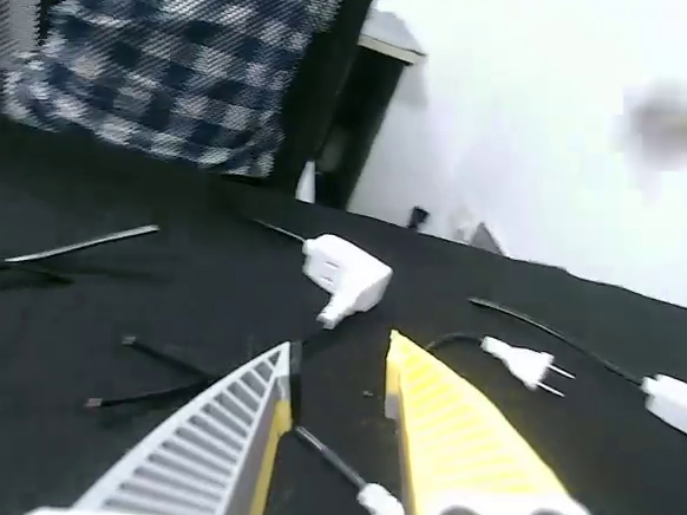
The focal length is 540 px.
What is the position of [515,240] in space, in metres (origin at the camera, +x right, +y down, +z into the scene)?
(0.423, -0.042, 1.335)

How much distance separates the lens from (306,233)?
1.265 ft

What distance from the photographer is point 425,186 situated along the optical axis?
1746 millimetres

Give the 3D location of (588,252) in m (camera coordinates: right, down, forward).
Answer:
(0.494, -0.011, 1.100)

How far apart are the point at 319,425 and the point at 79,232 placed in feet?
0.57

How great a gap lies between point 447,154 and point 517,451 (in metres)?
1.65

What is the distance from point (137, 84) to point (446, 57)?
1360 mm

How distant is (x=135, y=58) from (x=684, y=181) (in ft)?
2.95

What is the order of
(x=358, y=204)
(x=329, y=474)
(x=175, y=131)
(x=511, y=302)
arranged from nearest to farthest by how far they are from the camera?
(x=329, y=474) < (x=511, y=302) < (x=175, y=131) < (x=358, y=204)

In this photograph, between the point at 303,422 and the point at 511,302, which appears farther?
the point at 511,302

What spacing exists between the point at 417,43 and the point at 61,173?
145.6cm

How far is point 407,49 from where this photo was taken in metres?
1.44

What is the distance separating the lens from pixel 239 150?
0.50 m

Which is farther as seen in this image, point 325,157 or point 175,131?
point 325,157

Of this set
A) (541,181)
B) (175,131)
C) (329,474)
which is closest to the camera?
(329,474)

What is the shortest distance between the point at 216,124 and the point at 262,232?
15.2 cm

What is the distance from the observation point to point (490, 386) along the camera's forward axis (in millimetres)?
316

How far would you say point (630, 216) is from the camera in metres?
1.01

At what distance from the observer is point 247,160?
20.14 inches

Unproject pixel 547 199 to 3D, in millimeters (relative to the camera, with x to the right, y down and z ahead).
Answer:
(467, -134, 1247)

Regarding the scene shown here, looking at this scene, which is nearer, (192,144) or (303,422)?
(303,422)

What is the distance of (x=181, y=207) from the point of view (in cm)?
35.8

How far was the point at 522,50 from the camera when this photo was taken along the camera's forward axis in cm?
143.4
